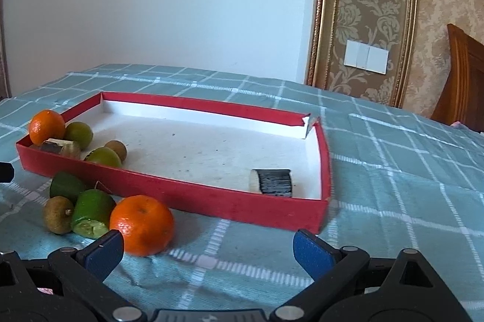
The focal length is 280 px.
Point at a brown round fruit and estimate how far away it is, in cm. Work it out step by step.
Location: (118, 146)
Opposite edges: (109, 141), (126, 156)
Apparent size = sqrt((126 - 109)^2 + (156 - 141)^2) = 23 px
Physical size: about 2.4 cm
Depth = focal length * physical size / apparent size = 280 * 2.4 / 23 = 29.2 cm
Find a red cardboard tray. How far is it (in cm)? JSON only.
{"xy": [194, 153], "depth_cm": 31.3}
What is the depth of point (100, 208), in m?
0.19
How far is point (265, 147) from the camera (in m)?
0.34
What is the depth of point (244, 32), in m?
0.85
